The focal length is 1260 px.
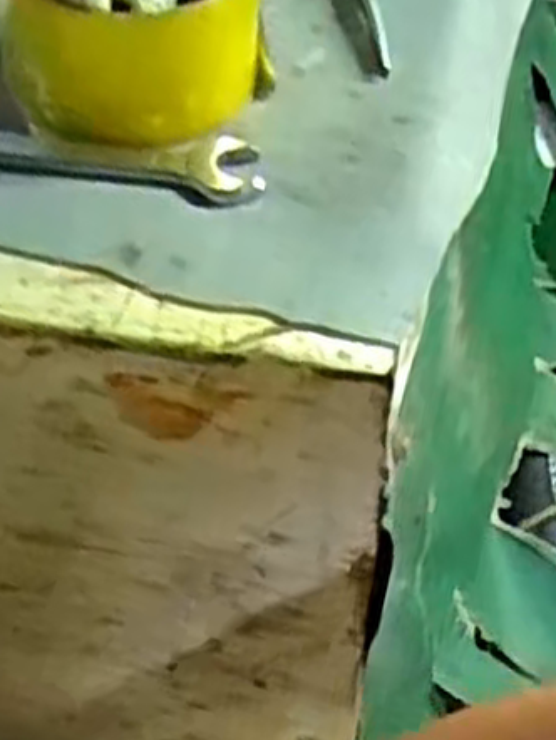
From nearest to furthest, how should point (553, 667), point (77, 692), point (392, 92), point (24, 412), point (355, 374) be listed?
point (355, 374) → point (24, 412) → point (392, 92) → point (77, 692) → point (553, 667)

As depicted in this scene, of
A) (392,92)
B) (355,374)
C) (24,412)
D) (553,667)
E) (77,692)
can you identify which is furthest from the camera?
(553,667)

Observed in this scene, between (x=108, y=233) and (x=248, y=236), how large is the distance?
0.160ft

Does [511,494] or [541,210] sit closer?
[511,494]

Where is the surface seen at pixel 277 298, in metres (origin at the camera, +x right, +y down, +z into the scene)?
(0.000, -0.023, 0.419)

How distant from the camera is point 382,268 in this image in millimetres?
439

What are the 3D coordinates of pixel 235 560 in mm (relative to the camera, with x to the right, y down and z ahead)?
(-17, 74, 486)

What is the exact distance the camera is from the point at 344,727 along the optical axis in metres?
0.567

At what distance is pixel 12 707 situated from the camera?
610 mm

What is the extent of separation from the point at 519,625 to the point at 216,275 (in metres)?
0.374

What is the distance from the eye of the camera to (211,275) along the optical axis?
43.1cm

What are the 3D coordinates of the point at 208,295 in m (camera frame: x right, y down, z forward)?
(-0.023, -0.024, 0.425)

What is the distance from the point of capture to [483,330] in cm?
78.9

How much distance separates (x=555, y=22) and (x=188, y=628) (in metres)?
0.737

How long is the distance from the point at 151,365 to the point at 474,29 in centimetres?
23.4

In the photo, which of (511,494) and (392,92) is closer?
(392,92)

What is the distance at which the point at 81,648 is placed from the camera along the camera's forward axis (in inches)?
21.90

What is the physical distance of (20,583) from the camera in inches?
20.63

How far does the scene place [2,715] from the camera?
61.9cm

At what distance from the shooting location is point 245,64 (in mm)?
495

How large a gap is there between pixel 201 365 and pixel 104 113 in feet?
0.429

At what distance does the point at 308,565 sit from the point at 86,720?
0.196 meters

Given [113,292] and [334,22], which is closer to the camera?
[113,292]
